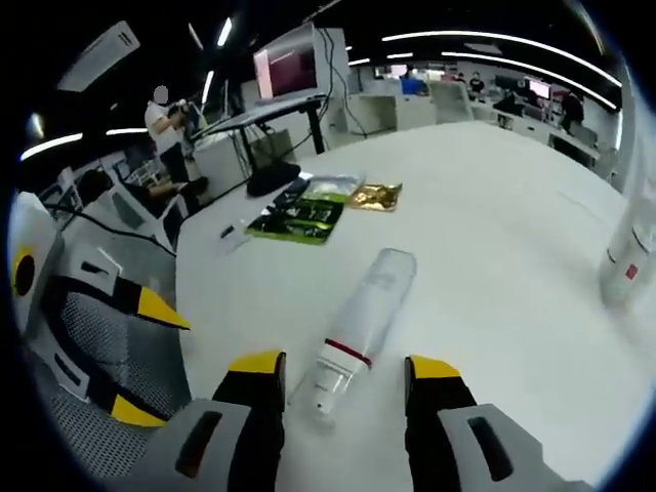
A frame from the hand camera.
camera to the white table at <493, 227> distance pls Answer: Approximately 194 millimetres.
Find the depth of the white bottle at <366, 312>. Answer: Approximately 117 millimetres.
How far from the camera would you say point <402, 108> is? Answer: Approximately 2144 millimetres.
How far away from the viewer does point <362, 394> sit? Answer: Approximately 109 millimetres.
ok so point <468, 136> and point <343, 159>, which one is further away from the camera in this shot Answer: Point <468, 136>.
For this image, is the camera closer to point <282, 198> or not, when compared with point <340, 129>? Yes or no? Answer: Yes.
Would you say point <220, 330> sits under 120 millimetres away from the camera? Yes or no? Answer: No.
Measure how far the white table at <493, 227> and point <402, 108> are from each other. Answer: Approximately 2727 millimetres.
